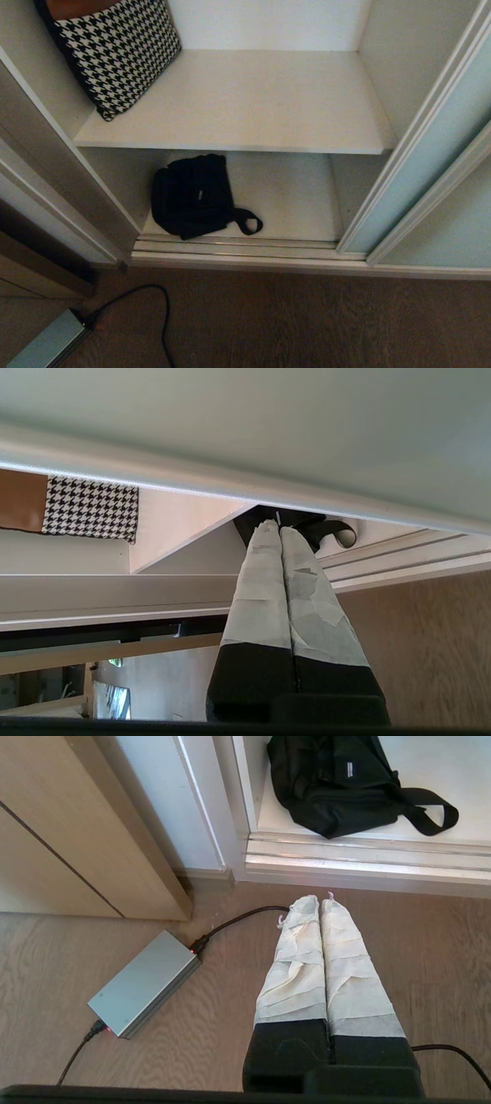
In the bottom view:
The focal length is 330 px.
- object width the grey power brick at (143, 984): 4.4 in
- the grey power brick at (143, 984) camera range: 26.9 in
- length estimate for the grey power brick at (143, 984): 8.6 in
